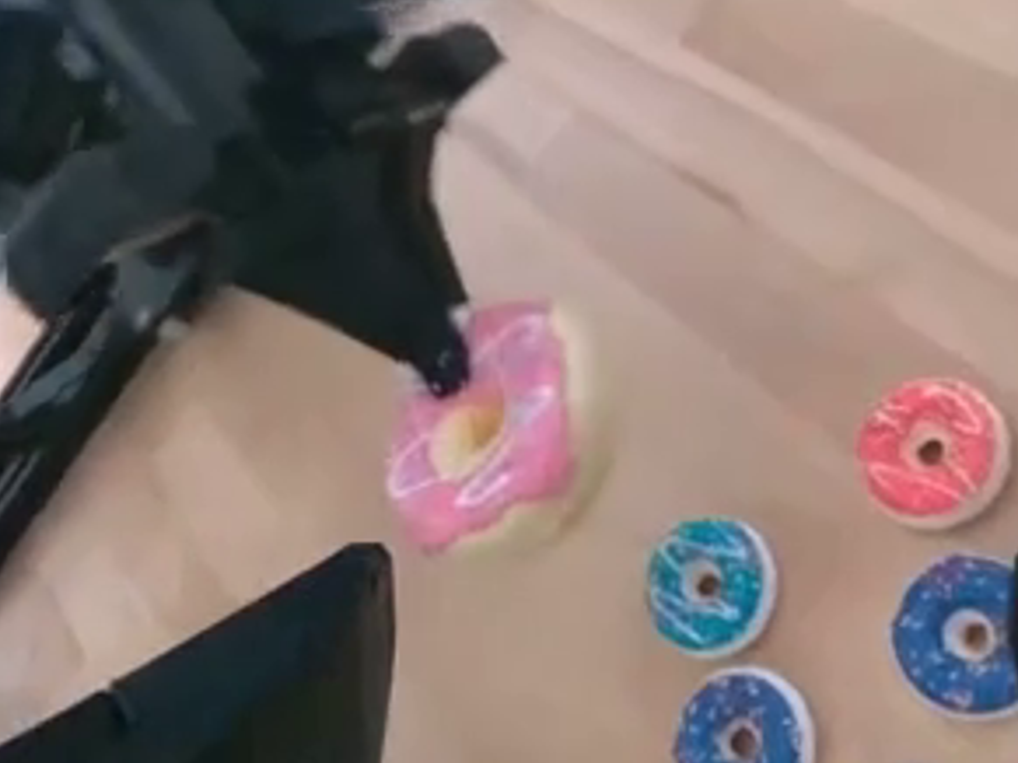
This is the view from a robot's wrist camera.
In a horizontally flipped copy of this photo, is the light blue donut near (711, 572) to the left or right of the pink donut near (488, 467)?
Left.
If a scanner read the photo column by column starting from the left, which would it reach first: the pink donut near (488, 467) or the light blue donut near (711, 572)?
The pink donut.
